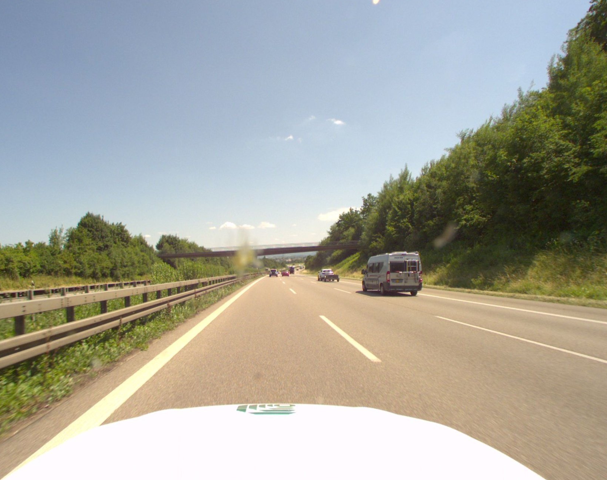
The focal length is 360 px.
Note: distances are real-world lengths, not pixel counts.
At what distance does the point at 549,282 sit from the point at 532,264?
402cm

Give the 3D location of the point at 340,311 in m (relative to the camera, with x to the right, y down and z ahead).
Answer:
(1.21, 2.54, 13.02)

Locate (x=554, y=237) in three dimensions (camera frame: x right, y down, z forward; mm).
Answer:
(17462, -41, 27967)

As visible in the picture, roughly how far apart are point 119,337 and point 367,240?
2838 inches

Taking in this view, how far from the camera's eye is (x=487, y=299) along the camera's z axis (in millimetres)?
18285

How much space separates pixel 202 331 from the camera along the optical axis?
27.6 feet

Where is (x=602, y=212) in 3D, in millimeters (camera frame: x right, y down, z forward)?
(20227, -1701, 27743)

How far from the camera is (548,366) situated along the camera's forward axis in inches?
229

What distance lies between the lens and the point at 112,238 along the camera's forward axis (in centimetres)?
5662

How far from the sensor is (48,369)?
15.0 feet

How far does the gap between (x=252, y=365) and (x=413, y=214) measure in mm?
55378

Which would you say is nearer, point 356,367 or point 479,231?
point 356,367

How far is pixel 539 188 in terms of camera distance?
91.0ft

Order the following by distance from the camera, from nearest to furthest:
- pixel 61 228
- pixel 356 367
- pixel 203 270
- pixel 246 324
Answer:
pixel 356 367 < pixel 246 324 < pixel 203 270 < pixel 61 228

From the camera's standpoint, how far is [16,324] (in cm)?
561

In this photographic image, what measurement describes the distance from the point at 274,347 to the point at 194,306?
665cm

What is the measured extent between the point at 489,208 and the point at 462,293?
55.1 ft

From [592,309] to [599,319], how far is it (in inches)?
126

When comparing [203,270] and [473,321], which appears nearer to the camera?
[473,321]

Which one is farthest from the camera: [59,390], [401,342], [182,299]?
[182,299]

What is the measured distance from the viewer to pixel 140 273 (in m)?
70.3

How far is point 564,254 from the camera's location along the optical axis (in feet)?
77.9

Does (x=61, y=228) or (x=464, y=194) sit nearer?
(x=464, y=194)
